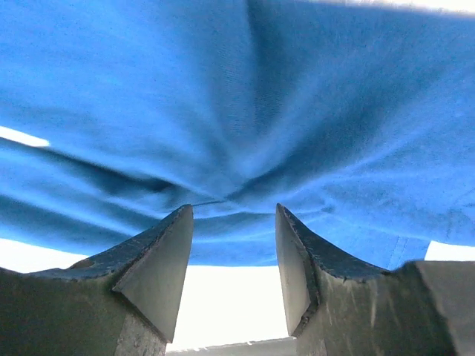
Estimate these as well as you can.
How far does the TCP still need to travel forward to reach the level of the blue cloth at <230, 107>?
about 0.029 meters
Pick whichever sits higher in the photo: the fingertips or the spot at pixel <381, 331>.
the fingertips
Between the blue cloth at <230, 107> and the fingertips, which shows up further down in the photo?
the fingertips
